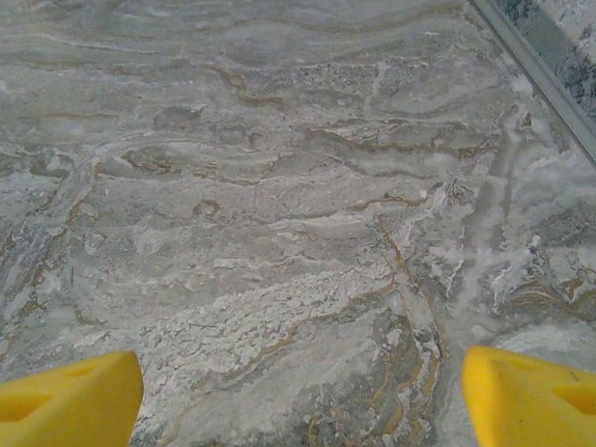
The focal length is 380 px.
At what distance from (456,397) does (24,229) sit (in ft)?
0.775

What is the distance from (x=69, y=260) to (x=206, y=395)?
104 mm

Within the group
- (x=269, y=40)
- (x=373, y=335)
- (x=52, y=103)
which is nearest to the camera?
(x=373, y=335)

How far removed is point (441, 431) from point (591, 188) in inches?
6.56

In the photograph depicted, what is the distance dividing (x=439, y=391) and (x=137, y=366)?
129mm

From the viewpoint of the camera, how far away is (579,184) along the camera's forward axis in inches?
8.63

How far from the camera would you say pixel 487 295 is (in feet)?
0.607

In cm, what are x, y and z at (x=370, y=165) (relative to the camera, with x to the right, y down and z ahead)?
(4.4, -3.5, 22.7)

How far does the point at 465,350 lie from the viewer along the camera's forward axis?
17.2 centimetres

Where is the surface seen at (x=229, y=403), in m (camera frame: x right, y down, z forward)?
(-0.030, 0.078, 0.162)

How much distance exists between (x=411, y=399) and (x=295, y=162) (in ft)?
0.462

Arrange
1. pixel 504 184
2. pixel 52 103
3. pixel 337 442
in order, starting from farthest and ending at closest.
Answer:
1. pixel 52 103
2. pixel 504 184
3. pixel 337 442

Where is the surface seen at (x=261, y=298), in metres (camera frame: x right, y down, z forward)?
(-0.018, 0.037, 0.186)

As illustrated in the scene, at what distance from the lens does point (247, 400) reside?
0.532 feet

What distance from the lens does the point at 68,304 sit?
18.5 centimetres

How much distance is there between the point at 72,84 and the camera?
0.268 metres

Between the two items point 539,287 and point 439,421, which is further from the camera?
point 539,287

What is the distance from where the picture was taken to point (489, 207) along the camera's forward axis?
21.2 centimetres

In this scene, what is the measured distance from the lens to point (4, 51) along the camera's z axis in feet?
0.943

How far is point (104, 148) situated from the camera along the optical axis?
0.237 metres

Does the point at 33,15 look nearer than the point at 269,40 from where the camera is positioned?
No

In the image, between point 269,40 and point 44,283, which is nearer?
point 44,283

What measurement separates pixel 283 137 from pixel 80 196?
0.125m
